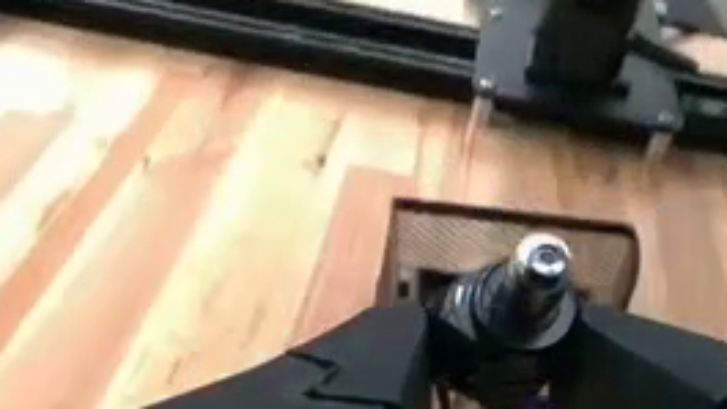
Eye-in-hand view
camera-to-point 517,352 distance	10 centimetres
depth of point 470,94	54 centimetres
point 352,251 camera depth	42 centimetres
camera-to-point 473,135 distance	52 centimetres
